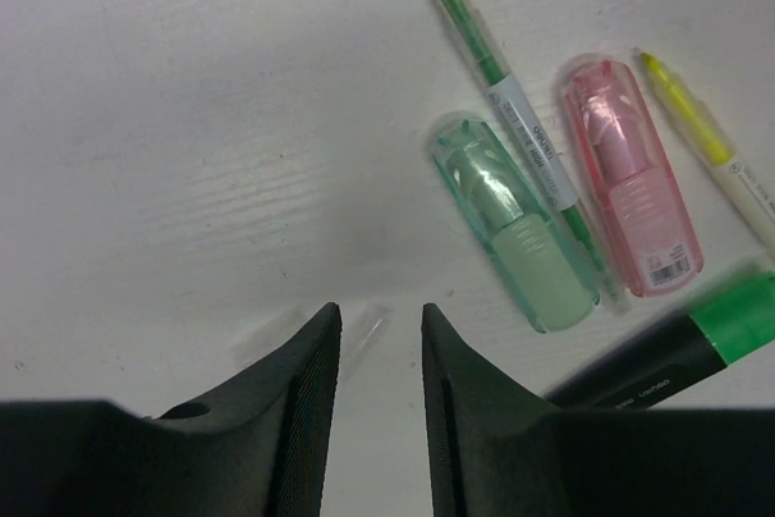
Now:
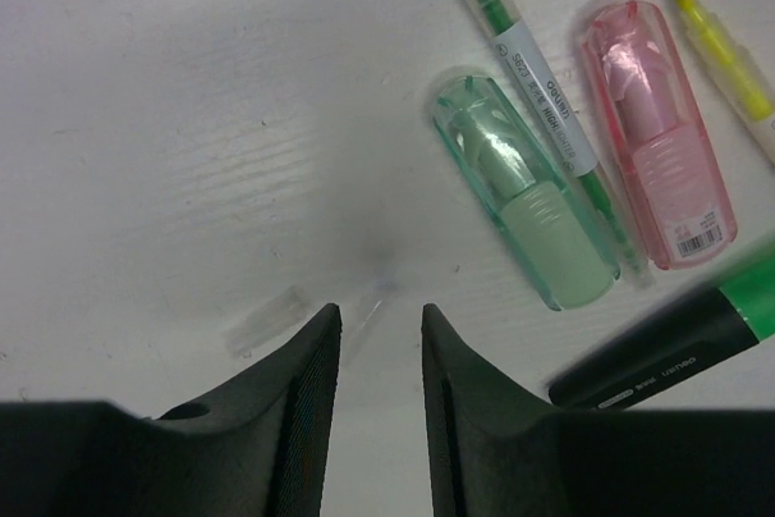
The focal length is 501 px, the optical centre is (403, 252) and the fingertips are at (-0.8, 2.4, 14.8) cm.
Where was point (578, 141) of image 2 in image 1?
[561, 179]
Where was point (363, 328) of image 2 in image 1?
[363, 346]
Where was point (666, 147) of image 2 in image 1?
[638, 186]
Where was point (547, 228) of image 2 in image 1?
[533, 256]
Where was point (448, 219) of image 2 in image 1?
[444, 246]
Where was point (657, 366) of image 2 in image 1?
[635, 387]
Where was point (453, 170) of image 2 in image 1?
[450, 202]
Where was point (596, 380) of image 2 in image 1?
[580, 400]
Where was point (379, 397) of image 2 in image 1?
[377, 411]
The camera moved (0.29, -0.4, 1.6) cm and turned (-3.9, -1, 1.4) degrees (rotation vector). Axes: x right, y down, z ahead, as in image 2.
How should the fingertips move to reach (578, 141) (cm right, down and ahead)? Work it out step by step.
In image 1: (561, 179)
Lens distortion: small
Without the rotation = (561, 179) rotated by (3.9, 1, -1.4) degrees = (570, 139)
Shift in x = 570 - 578 = -8 px, too small to triangulate
Depth by eye ~ 14.3 cm
Right of the camera = (x - centre x) * depth / focal length = (578 - 403) * 14.3 / 501 = 5.0 cm
Down from the camera = (y - centre y) * depth / focal length = (141 - 252) * 14.3 / 501 = -3.2 cm
From the fingertips = (right, down, depth) - fingertips = (5.0, -3.2, 14.3) - (-0.8, 2.4, 14.8) = (5.8, -5.6, -0.5) cm
Between the fingers? no
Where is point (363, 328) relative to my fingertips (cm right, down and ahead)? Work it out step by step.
In image 1: (363, 346)
Lens distortion: small
Without the rotation = (363, 346) rotated by (3.9, 1, -1.4) degrees = (374, 312)
Shift in y = 312 - 328 = -16 px
Pixels from centre = 312 - 252 = 60 px
Depth = (focal length * move down - pixels from centre * move ahead) / shift = (501 * (-0.4) - 60 * 1.6) / (-16) = (-200.4 - 96) / (-16) = -296.4 / (-16) = 18.5 cm
Right of the camera = (x - centre x) * depth / focal length = (363 - 403) * 18.5 / 501 = -1.5 cm
Down from the camera = (y - centre y) * depth / focal length = (328 - 252) * 18.5 / 501 = 2.8 cm
From the fingertips = (right, down, depth) - fingertips = (-1.5, 2.8, 18.5) - (-0.8, 2.4, 14.8) = (-0.7, 0.4, 3.7) cm
Between the fingers? no
